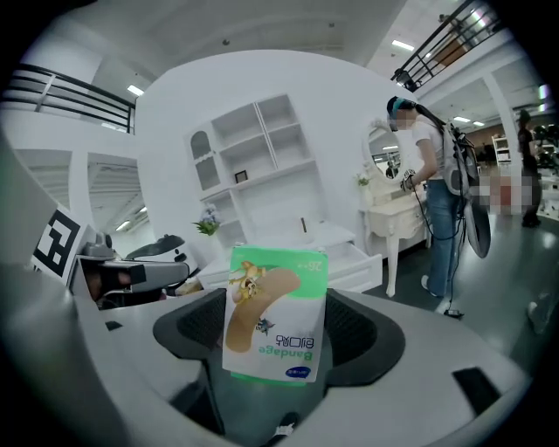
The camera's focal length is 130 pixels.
Given the box at pixel x=275, y=314 and the point at x=376, y=235, return the one closer to the camera. the box at pixel x=275, y=314
Is the point at x=258, y=195 in front of the point at x=302, y=230, as seen from the camera? nope
The point at x=229, y=161 and the point at x=320, y=322: which one is nearer to the camera? the point at x=320, y=322
Along the viewing direction, how far away is the point at x=364, y=235 (cm)? 129.0 cm
What's the distance to the point at x=324, y=113 from the camera position (cm)? 108.3 cm
What's the as-the-crow-flies distance from the box at pixel x=275, y=314 to the point at x=376, y=235 (cm)? 153.3 cm
